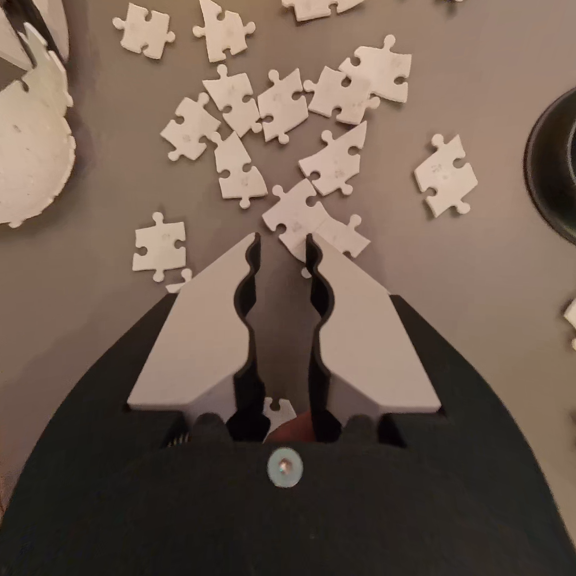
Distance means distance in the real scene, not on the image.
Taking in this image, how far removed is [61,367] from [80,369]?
12mm

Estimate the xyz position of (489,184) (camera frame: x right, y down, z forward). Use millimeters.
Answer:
(102, -53, 146)

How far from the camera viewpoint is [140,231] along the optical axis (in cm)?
16.3

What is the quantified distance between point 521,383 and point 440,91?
15.2 centimetres

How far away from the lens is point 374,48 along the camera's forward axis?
0.148 m

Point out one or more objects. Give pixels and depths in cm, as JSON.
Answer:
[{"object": "curved half-built ball", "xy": [6, 158], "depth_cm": 16.9}, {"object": "black bowl", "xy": [554, 181], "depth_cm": 13.6}, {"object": "grey counter", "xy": [501, 30], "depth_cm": 14.5}]

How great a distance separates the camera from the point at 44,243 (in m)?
0.171

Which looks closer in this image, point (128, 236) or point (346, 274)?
point (346, 274)

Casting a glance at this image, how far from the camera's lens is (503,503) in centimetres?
5.3

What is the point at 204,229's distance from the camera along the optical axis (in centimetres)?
16.2

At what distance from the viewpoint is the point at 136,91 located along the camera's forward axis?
166mm

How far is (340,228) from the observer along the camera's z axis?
5.97 inches

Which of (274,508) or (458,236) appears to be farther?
(458,236)

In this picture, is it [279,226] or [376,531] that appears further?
[279,226]

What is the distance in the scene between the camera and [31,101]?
16.2 centimetres

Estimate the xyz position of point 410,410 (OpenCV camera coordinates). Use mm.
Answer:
(26, 26, 65)

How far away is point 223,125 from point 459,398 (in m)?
0.168

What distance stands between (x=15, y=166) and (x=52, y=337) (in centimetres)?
10.5
